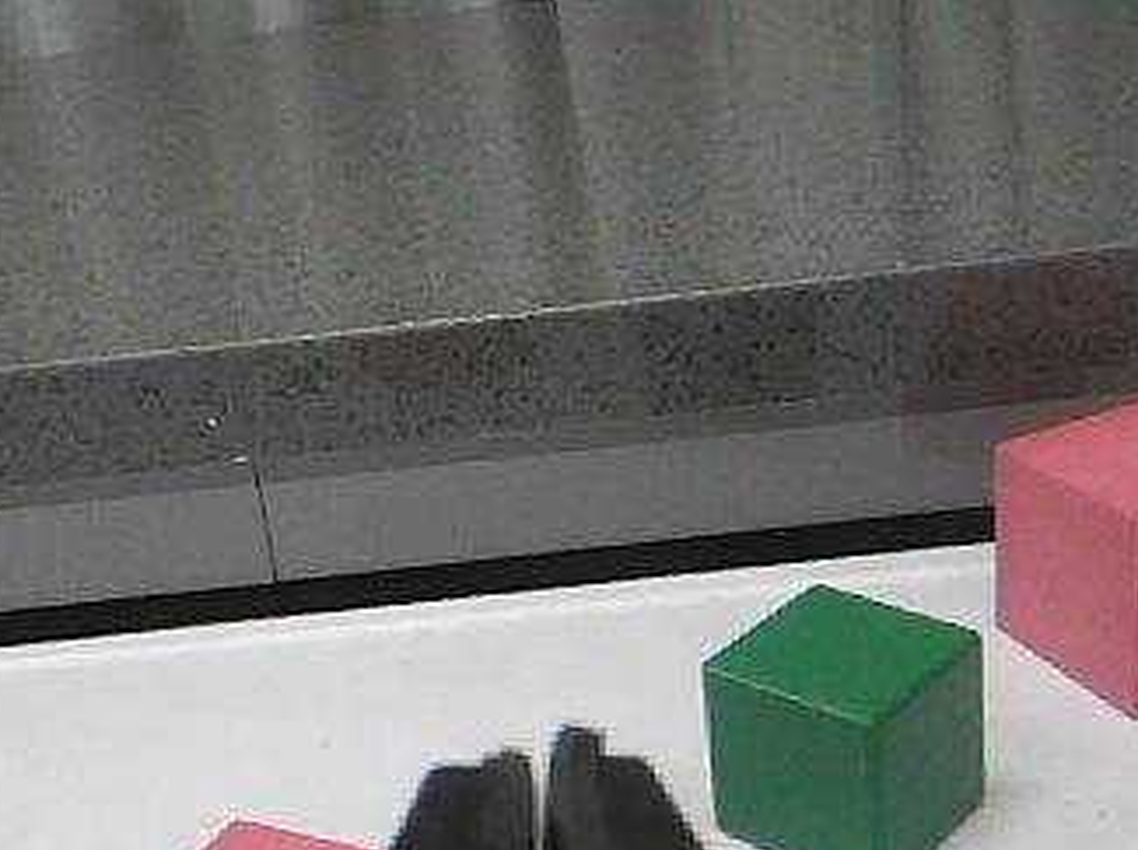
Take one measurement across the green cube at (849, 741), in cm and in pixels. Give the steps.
Physical size ~ 6.5 cm
Edge pixels: (712, 741), (982, 741)
Apparent size = 982 - 712 = 270 px
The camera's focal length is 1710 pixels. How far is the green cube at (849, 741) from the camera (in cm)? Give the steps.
Distance = focal length * physical size / apparent size = 1710 * 6.5 / 270 = 41.2 cm
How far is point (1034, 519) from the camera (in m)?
0.47
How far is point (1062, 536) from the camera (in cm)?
46.5
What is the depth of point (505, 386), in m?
0.53
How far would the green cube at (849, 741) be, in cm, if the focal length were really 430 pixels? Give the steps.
Distance = focal length * physical size / apparent size = 430 * 6.5 / 270 = 10.4 cm
